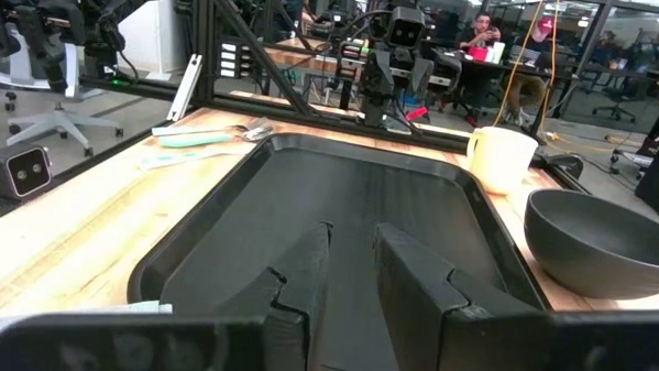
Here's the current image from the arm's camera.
**Is the distance from the camera to the spot at pixel x=196, y=251 smaller than the distance from the camera to the spot at pixel x=348, y=123? Answer yes or no.**
yes

**100 centimeters: is the spot at pixel x=229, y=1 farther than that from the camera? Answer yes or no.**
no

**Please report the distance between the lens and the spot at pixel x=454, y=202. I need it in cm. Number only.**
52.7

**The spot at pixel x=473, y=13 or the spot at pixel x=234, y=99, which one's closer?**
spot at pixel x=234, y=99

**In this picture, how far from the camera is the spot at pixel x=654, y=177? I need it in cm. Number only.**
285.9

